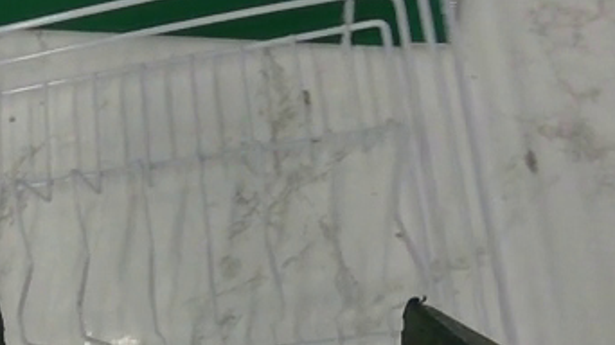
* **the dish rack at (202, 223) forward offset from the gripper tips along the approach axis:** 0.19 m
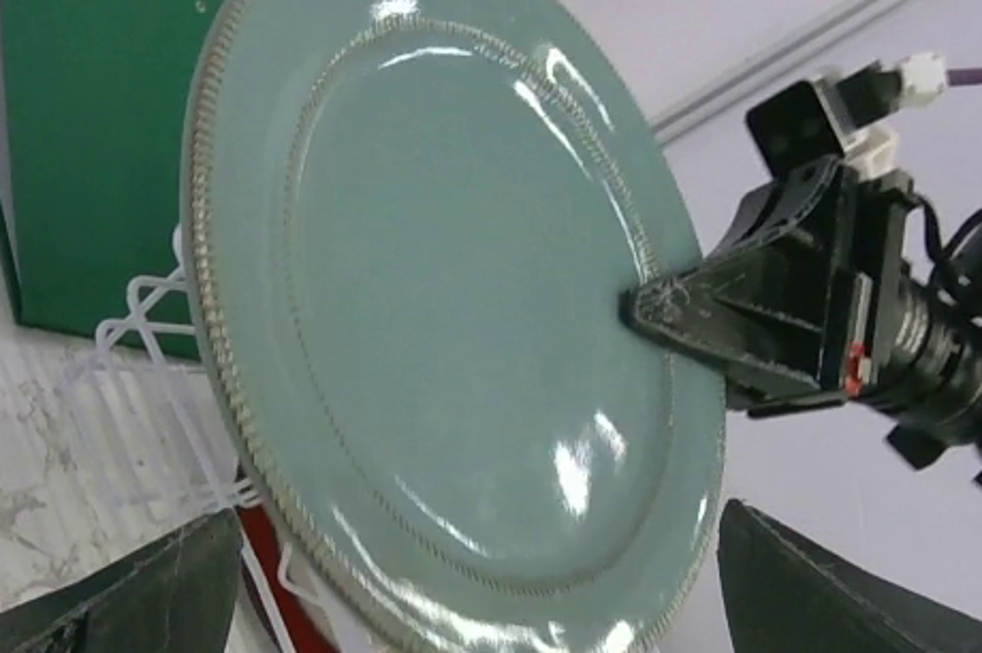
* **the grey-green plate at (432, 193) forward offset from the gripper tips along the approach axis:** 0.12 m
